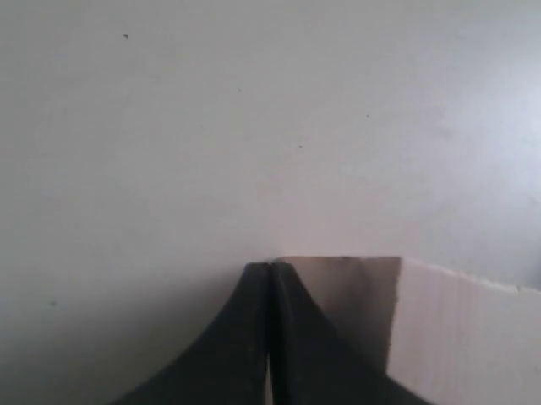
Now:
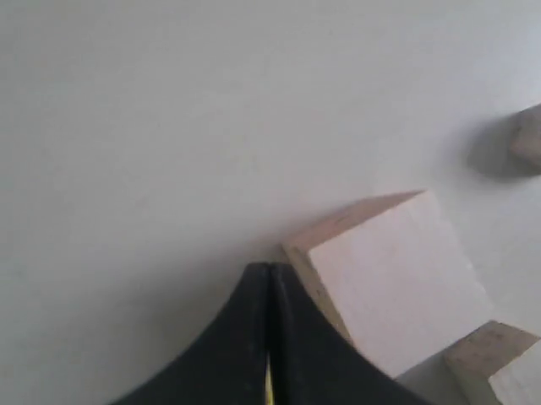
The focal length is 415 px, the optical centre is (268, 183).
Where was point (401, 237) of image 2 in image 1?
out of view
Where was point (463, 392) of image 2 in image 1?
out of view
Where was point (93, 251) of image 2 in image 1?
out of view
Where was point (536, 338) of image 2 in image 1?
out of view
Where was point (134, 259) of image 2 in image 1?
out of view
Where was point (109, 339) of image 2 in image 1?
out of view
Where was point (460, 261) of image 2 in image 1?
out of view
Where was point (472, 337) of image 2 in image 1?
out of view
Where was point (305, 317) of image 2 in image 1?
on the gripper
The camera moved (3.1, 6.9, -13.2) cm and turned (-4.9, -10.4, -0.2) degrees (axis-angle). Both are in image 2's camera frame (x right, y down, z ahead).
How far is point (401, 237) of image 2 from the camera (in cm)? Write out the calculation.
Match in image 1: out of view, so can't triangulate
Depth by eye ≈ 22.1 cm
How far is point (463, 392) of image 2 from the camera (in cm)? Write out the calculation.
Match in image 1: out of view, so can't triangulate
Depth by eye ≈ 30.0 cm
